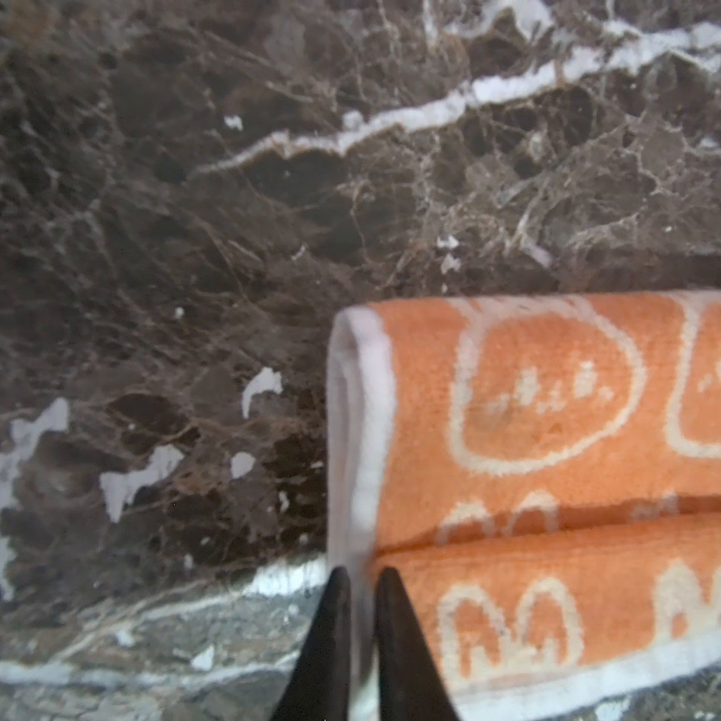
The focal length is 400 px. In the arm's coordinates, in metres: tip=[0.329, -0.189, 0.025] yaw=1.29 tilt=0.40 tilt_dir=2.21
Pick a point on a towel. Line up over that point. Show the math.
Towel: pixel (646, 484)
Going straight down, the gripper lands at: (356, 594)
Offset right in the image ~ 0.077 m
Offset up in the image ~ 0.018 m
Image right, in the arm's axes = (cos(yaw), sin(yaw)) = (cos(1.29), sin(1.29)) = (0.277, 0.961)
Image up, in the arm's axes = (-sin(yaw), cos(yaw)) = (-0.961, 0.277)
Move = offset right * image right + offset up * image up = 0.077 * (0.277, 0.961) + 0.018 * (-0.961, 0.277) = (0.004, 0.079) m
New position = tip + move = (0.329, -0.189) + (0.004, 0.079) = (0.333, -0.110) m
Length of the move = sqrt(0.004**2 + 0.079**2) = 0.079 m
Lined up before moving (within 0.02 m)? 0.079 >= 0.02, so no
